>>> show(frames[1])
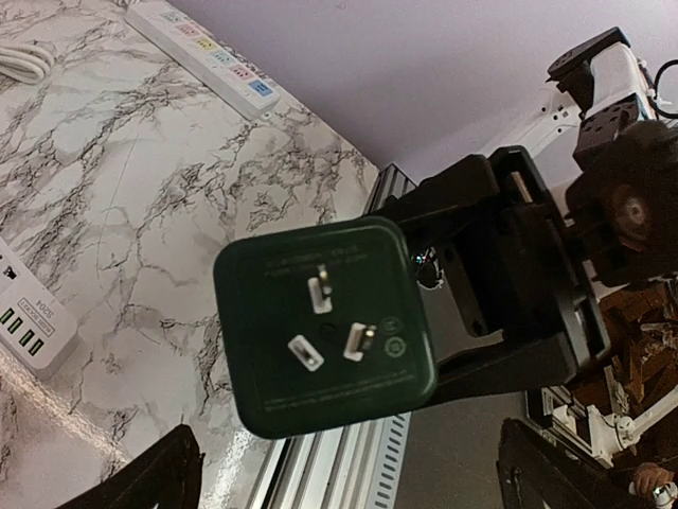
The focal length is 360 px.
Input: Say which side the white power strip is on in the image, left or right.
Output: left
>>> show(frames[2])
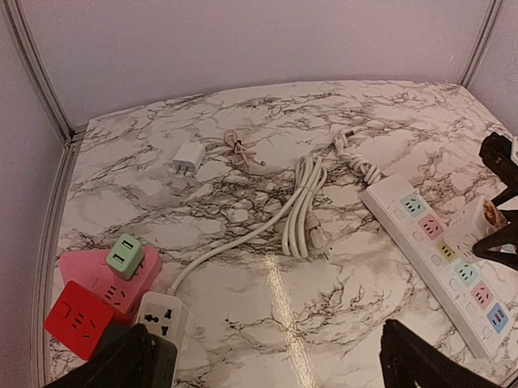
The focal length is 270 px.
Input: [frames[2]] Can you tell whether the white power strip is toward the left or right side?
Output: right
